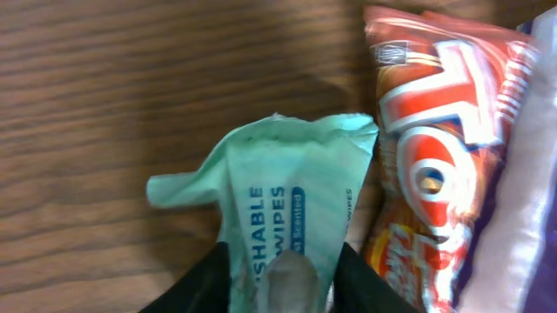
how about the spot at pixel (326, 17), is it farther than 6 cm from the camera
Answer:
yes
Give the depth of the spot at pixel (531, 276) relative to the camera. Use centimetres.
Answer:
Its depth is about 8.6 cm.
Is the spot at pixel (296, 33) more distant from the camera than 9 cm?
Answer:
yes
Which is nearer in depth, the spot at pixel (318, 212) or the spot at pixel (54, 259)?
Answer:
It looks like the spot at pixel (318, 212) is nearer.
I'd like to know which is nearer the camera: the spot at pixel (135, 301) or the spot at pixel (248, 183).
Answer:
The nearer one is the spot at pixel (248, 183).
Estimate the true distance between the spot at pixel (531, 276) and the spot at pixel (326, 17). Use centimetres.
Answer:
It comes to 11.7 cm.
